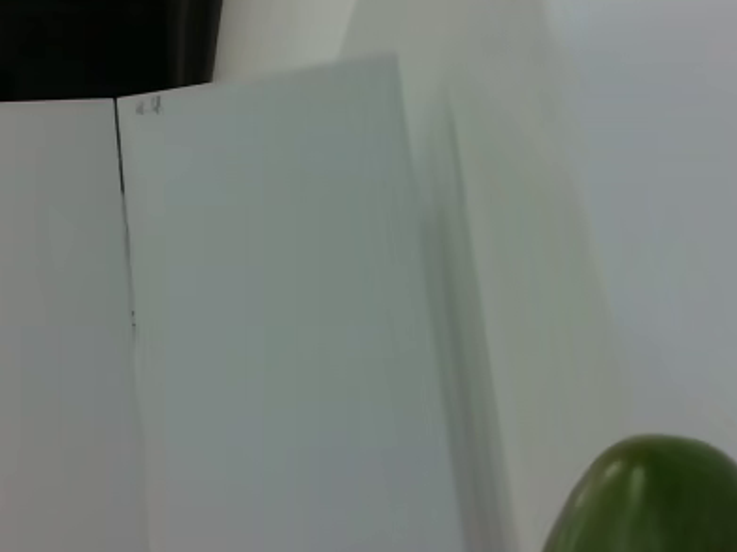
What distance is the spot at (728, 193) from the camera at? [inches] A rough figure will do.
Roughly 27 inches
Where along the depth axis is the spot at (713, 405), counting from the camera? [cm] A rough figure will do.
Roughly 71 centimetres
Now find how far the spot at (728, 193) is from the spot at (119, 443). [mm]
Roughly 880 millimetres
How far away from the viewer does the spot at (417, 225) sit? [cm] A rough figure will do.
Roughly 126 centimetres
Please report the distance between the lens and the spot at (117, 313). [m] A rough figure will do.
Roughly 1.37 metres
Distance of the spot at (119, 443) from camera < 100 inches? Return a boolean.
True
